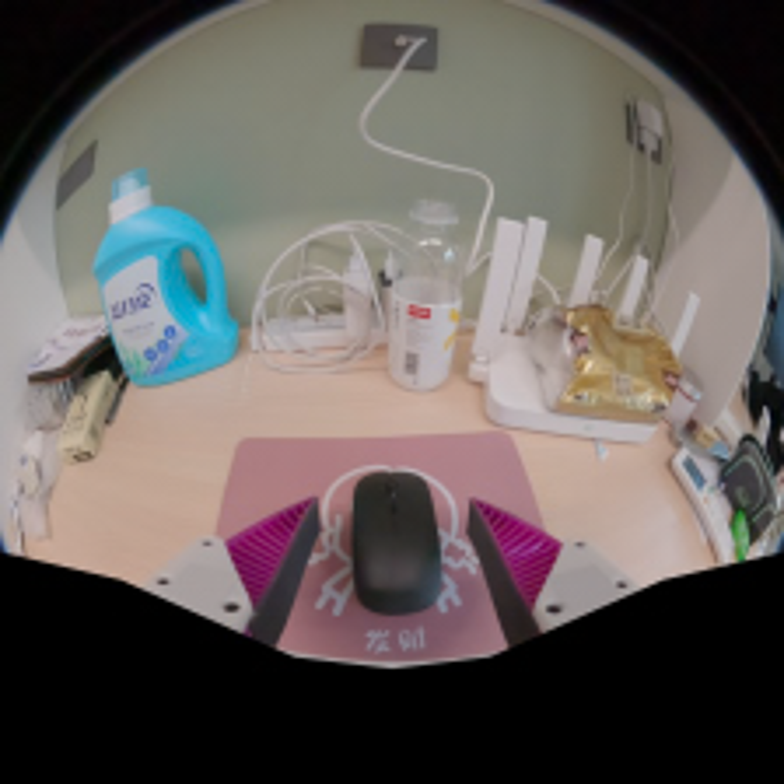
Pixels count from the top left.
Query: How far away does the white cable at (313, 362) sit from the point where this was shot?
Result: About 35.2 cm
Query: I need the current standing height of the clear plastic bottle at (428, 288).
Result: About 18.1 cm
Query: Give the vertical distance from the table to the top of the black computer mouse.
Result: About 4.0 cm
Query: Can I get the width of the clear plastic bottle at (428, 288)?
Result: About 5.8 cm
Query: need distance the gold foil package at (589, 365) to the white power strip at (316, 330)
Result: About 30.0 cm
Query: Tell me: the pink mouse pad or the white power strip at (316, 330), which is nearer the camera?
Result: The pink mouse pad
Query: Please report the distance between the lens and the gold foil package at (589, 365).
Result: About 23.8 cm
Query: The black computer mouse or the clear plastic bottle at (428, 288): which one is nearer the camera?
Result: The black computer mouse
